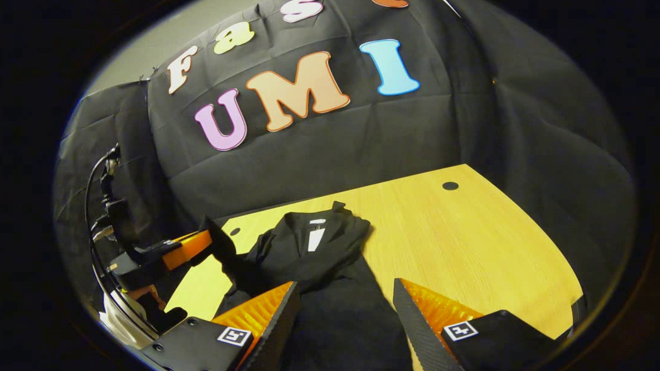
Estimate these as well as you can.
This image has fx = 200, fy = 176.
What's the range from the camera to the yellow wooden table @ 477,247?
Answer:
0.317 meters
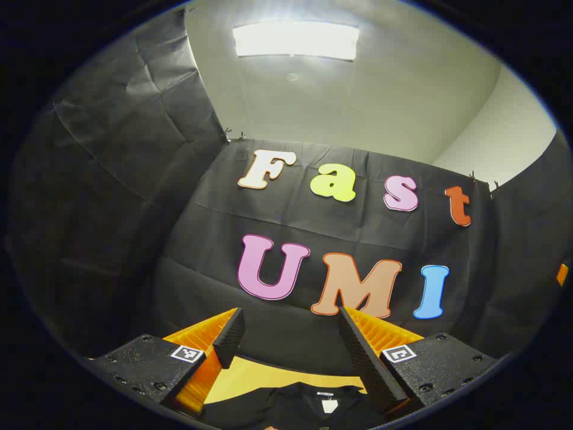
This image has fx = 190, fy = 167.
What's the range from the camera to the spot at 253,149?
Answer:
1.162 meters
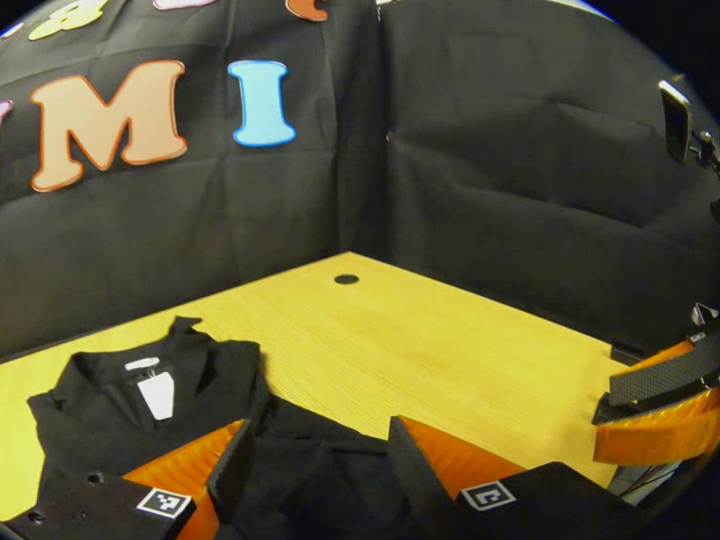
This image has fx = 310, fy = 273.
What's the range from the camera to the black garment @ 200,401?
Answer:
0.293 meters
